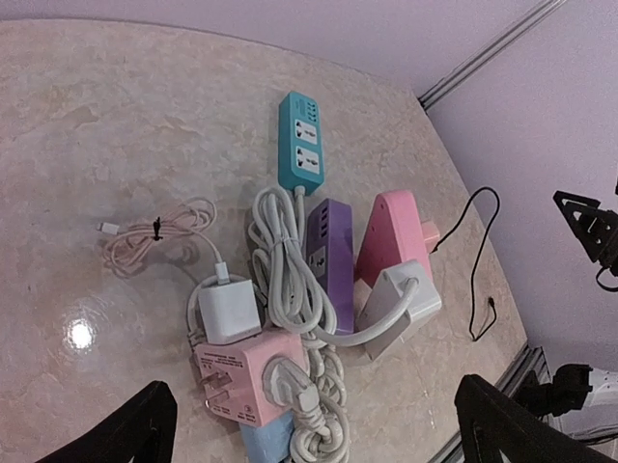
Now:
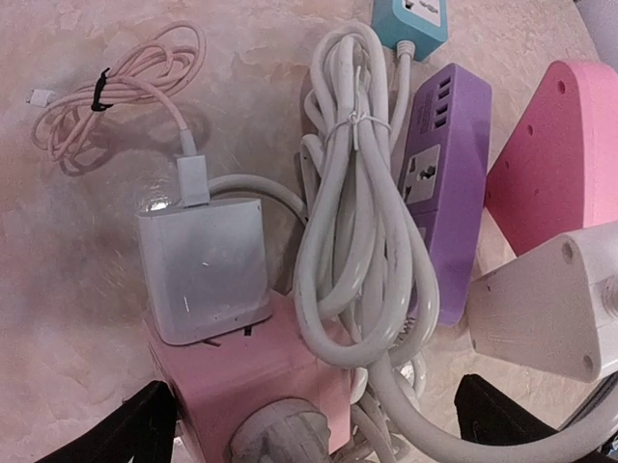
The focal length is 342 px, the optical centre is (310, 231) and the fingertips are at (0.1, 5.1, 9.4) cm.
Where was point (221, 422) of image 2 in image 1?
[259, 365]
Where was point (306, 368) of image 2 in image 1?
[285, 343]
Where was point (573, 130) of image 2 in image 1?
[390, 227]
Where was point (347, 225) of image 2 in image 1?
[288, 287]
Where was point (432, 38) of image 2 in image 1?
[314, 182]
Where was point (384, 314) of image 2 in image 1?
[313, 314]
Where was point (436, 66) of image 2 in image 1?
[319, 196]
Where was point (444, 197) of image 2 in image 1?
[331, 273]
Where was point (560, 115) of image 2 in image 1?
[384, 220]
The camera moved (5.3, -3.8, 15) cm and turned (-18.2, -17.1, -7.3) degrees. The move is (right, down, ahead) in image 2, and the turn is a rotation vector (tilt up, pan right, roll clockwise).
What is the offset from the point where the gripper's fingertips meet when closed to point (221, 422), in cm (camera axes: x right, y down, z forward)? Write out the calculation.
Same point in image 1: (259, 365)
Lens distortion: large, but it has little effect on this depth
With the camera's turn undone = (259, 365) rotated by (18.2, 17.1, 7.3) degrees = (354, 249)
Parallax in y = 249 - 422 = -173 px
Pixels from centre = 249 - 231 = 18 px
Depth = (focal length * move down - pixels from centre * move ahead) / parallax = (342 * (-3.8) - 18 * 15) / (-173) = (-1299.6 - 270) / (-173) = -1569.6 / (-173) = 9.1 cm
Right of the camera ≈ -2.7 cm
Down from the camera ≈ 5.8 cm
Offset = (right, down, depth) - fingertips = (-2.7, 5.8, 9.1) - (0.1, 5.1, 9.4) = (-2.8, 0.7, -0.3) cm
If I closed now, would that point be between the fingertips? maybe
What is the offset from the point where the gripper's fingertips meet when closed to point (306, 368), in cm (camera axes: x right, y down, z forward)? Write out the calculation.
Same point in image 1: (285, 343)
Lens distortion: small
With the camera's turn undone = (285, 343) rotated by (18.2, 17.1, 7.3) degrees = (381, 234)
Parallax in y = 234 - 368 = -134 px
Pixels from centre = 234 - 231 = 3 px
Depth = (focal length * move down - pixels from centre * move ahead) / parallax = (342 * (-3.8) - 3 * 15) / (-134) = (-1299.6 - 45) / (-134) = -1344.6 / (-134) = 10.0 cm
Right of the camera ≈ -0.1 cm
Down from the camera ≈ 4.2 cm
Offset = (right, down, depth) - fingertips = (-0.1, 4.2, 10.0) - (0.1, 5.1, 9.4) = (-0.2, -0.9, 0.6) cm
If I closed now, would that point be between the fingertips? maybe
